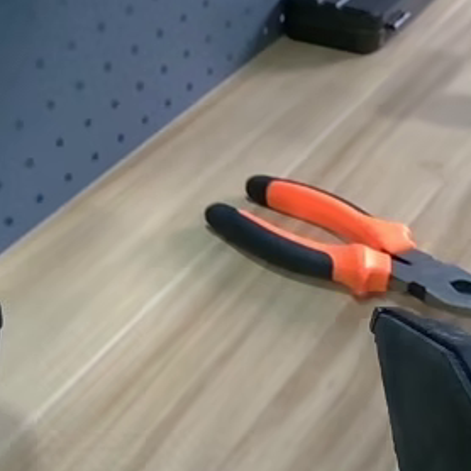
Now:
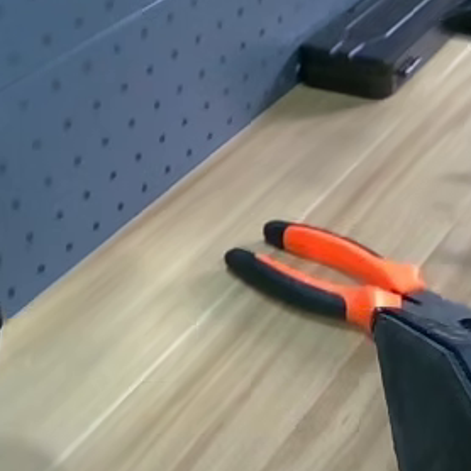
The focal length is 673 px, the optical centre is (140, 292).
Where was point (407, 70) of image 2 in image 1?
[395, 24]
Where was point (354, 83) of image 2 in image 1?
[341, 36]
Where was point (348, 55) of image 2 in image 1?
[335, 5]
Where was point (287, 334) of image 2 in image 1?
[270, 293]
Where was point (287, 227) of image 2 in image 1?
[270, 183]
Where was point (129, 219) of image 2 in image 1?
[104, 170]
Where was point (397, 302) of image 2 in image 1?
[386, 262]
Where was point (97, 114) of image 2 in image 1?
[72, 54]
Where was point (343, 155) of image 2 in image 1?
[328, 109]
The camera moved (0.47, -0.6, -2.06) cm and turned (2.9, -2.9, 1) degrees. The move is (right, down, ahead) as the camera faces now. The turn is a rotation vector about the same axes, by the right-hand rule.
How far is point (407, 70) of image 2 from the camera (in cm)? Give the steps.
Match in image 1: (395, 24)
Lens distortion: small
Without the rotation = (395, 24) rotated by (-2.9, 2.9, -1) degrees = (425, 53)
Parallax in x = 425 − 407 = 18 px
Pixels from centre = 425 − 140 = 285 px
Depth = (focal length × move right − pixels from centre × move ahead) / parallax = (673 × 0.47 − 285 × (-2.06)) / 18 = (316.31 − (-587.1)) / 18 = 903.41 / 18 = 50.2 cm
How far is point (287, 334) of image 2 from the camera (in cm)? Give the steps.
Match in image 1: (270, 293)
Lens distortion: small
Without the rotation = (270, 293) rotated by (-2.9, 2.9, -1) degrees = (306, 325)
Parallax in x = 306 − 287 = 19 px
Pixels from centre = 306 − 140 = 166 px
Depth = (focal length × move right − pixels from centre × move ahead) / parallax = (673 × 0.47 − 166 × (-2.06)) / 19 = (316.31 − (-341.96)) / 19 = 658.27 / 19 = 34.6 cm
